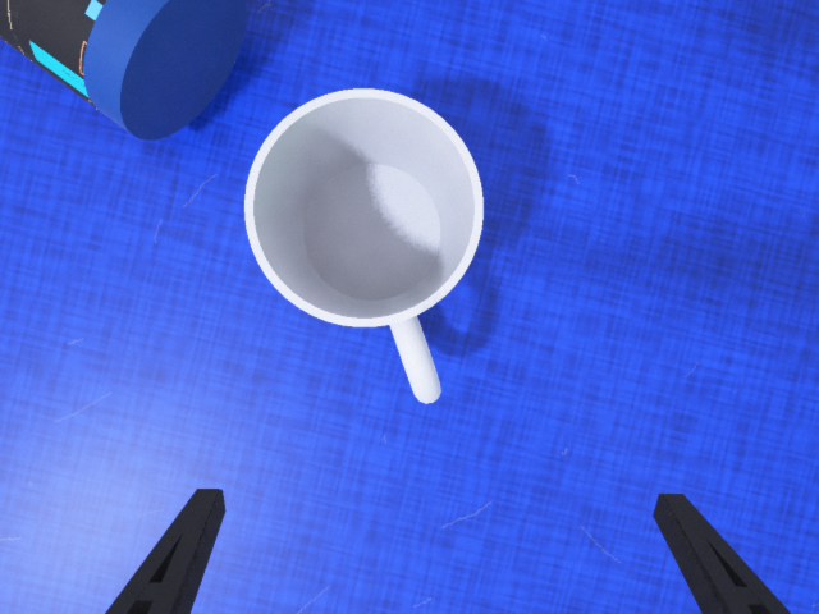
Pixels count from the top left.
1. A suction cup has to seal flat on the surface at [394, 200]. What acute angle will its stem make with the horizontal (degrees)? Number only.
90
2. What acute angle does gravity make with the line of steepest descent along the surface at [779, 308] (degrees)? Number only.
90
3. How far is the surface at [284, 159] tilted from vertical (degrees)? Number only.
2
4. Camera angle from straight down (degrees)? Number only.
1
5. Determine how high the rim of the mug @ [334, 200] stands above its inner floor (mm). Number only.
63
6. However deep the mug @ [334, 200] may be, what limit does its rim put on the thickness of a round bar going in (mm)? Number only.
71
